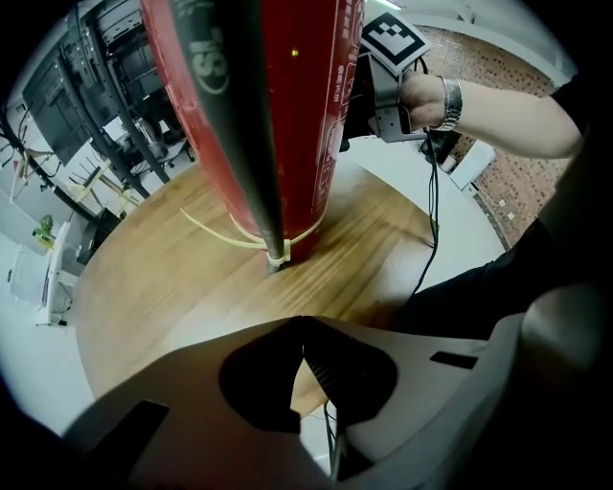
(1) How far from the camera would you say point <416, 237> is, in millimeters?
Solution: 255 mm
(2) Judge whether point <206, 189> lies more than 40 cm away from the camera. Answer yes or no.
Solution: No
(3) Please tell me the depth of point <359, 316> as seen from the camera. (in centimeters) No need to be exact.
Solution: 19 cm
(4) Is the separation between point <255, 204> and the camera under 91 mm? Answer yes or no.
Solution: Yes
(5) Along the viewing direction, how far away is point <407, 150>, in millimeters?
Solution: 1938 mm
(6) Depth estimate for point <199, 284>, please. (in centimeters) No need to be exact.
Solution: 20 cm
